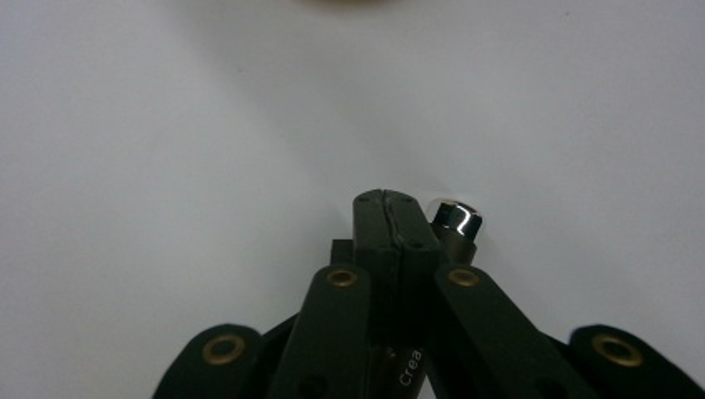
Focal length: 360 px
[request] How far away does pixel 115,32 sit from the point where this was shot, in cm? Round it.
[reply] 13cm.
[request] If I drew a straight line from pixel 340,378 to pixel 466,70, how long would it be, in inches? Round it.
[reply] 5in.
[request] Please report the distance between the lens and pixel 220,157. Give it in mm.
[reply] 123mm.
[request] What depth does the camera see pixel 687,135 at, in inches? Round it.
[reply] 6in.
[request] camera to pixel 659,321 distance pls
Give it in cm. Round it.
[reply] 13cm.
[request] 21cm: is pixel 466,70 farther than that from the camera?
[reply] No.
